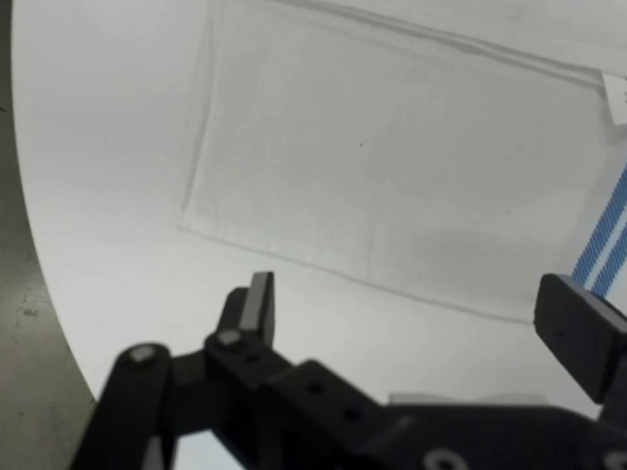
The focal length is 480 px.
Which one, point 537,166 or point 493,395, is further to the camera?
point 493,395

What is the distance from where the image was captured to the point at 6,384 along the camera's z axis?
4.393 ft

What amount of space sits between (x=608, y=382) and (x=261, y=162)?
8.54 inches

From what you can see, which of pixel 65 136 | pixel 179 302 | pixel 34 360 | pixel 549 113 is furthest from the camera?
pixel 34 360

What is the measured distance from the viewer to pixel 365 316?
31.8 centimetres

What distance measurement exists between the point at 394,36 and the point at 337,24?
1.25 inches

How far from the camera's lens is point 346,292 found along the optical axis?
0.314 metres

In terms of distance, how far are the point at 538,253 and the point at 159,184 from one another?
9.35 inches

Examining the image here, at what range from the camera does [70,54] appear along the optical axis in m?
0.288

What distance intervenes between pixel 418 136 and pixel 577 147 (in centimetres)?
8.6

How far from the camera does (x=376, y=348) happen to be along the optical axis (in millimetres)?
325

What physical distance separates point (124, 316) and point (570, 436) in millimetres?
316

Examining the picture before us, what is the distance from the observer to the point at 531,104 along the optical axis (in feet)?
0.850

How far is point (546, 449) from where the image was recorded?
85mm

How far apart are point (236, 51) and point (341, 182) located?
3.81 inches

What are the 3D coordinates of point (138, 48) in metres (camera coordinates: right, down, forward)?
(-0.102, -0.109, 0.281)

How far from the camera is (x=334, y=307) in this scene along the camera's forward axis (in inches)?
12.56

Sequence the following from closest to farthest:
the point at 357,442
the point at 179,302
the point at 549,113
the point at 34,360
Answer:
1. the point at 357,442
2. the point at 549,113
3. the point at 179,302
4. the point at 34,360

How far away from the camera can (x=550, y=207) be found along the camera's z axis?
0.902ft

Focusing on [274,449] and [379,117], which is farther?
[379,117]

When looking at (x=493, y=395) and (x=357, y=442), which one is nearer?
(x=357, y=442)

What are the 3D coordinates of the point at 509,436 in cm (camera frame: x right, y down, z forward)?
(3.6, 3.7, 8.8)

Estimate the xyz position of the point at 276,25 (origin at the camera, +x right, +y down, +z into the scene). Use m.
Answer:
(-0.021, -0.117, 0.268)
